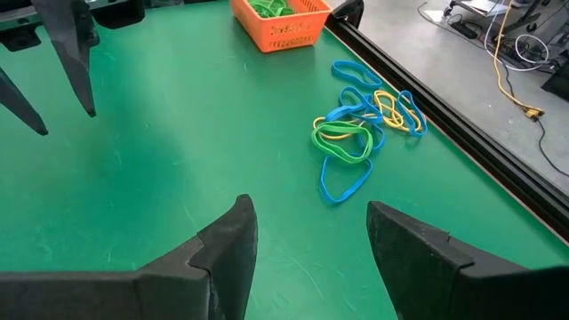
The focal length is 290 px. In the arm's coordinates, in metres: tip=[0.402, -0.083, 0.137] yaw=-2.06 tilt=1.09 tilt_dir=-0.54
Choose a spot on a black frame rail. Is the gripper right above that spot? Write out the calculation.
Black frame rail: pixel (546, 200)
Spot straight below the gripper: (286, 309)
Error right in the image: about 0.258 m
Error up in the image: about 0.101 m
Image right, in the arm's axes = (cos(yaw), sin(yaw)) = (cos(-2.06), sin(-2.06)) = (-0.470, -0.883)
Image up, in the arm's axes = (-sin(yaw), cos(yaw)) = (0.883, -0.470)
Move = error right * image right + error up * image up = 0.258 * (-0.470, -0.883) + 0.101 * (0.883, -0.470) = (-0.032, -0.275) m
Goal = tip + move = (0.402, -0.083) + (-0.032, -0.275) = (0.370, -0.358) m
Length of the move = sqrt((-0.032)^2 + (-0.275)^2) = 0.277 m
Lined up (within 0.02 m)? 0.277 >= 0.02, so no
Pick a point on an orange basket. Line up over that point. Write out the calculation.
Orange basket: pixel (287, 31)
Spot straight below the gripper: (286, 309)
Error right in the image: about -0.005 m
Error up in the image: about 0.336 m
Image right, in the arm's axes = (cos(yaw), sin(yaw)) = (cos(-2.06), sin(-2.06)) = (-0.470, -0.883)
Image up, in the arm's axes = (-sin(yaw), cos(yaw)) = (0.883, -0.470)
Move = error right * image right + error up * image up = -0.005 * (-0.470, -0.883) + 0.336 * (0.883, -0.470) = (0.299, -0.154) m
Goal = tip + move = (0.402, -0.083) + (0.299, -0.154) = (0.701, -0.237) m
Length of the move = sqrt(0.299^2 + (-0.154)^2) = 0.336 m
Lined up before moving (within 0.02 m)? 0.336 >= 0.02, so no
